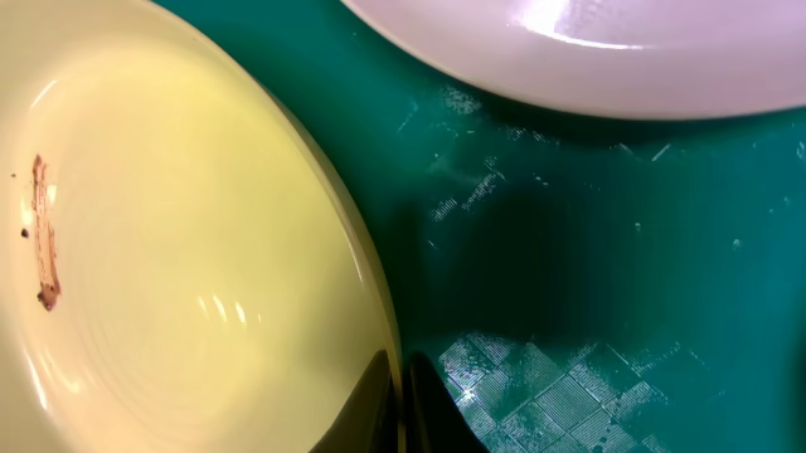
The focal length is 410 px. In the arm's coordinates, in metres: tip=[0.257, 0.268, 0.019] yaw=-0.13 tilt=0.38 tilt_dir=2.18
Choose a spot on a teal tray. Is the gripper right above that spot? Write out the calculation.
Teal tray: pixel (592, 239)
Spot straight below the gripper: (421, 332)
Gap right in the picture: about 0.044 m
Gap up in the picture: about 0.029 m
Picture right, in the arm's axes = (cos(yaw), sin(yaw)) = (cos(-0.13), sin(-0.13)) = (0.992, -0.130)
Picture up, in the arm's axes = (-sin(yaw), cos(yaw)) = (0.130, 0.992)
Move = gap right * picture right + gap up * picture up = 0.044 * (0.992, -0.130) + 0.029 * (0.130, 0.992) = (0.047, 0.023) m
Target = tip + move = (0.257, 0.268) + (0.047, 0.023) = (0.304, 0.291) m
Length of the move = sqrt(0.047^2 + 0.023^2) = 0.052 m
Lined up (within 0.02 m)? 0.052 >= 0.02, so no
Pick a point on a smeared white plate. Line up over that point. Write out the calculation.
Smeared white plate: pixel (210, 332)
Spot straight below the gripper: (421, 332)
Gap right in the picture: about -0.072 m
Gap up in the picture: about -0.007 m
Picture right, in the arm's axes = (cos(yaw), sin(yaw)) = (cos(-0.13), sin(-0.13)) = (0.992, -0.130)
Picture up, in the arm's axes = (-sin(yaw), cos(yaw)) = (0.130, 0.992)
Move = gap right * picture right + gap up * picture up = -0.072 * (0.992, -0.130) + (-0.007) * (0.130, 0.992) = (-0.072, 0.002) m
Target = tip + move = (0.257, 0.268) + (-0.072, 0.002) = (0.185, 0.270) m
Length of the move = sqrt((-0.072)^2 + 0.002^2) = 0.072 m
Lined up before moving (within 0.02 m)? 0.072 >= 0.02, so no
